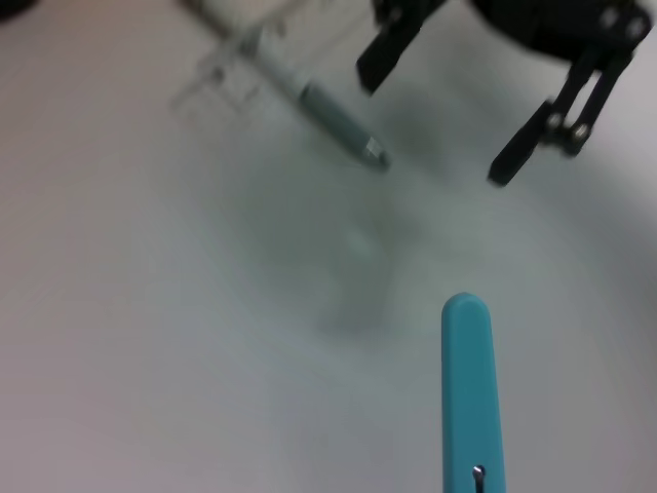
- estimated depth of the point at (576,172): 378 millimeters.
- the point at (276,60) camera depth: 310 millimeters.
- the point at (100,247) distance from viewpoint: 248 millimeters.
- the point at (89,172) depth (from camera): 259 millimeters.
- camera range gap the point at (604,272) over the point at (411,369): 74 millimeters.
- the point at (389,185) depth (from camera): 318 millimeters.
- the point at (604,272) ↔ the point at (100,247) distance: 268 millimeters.
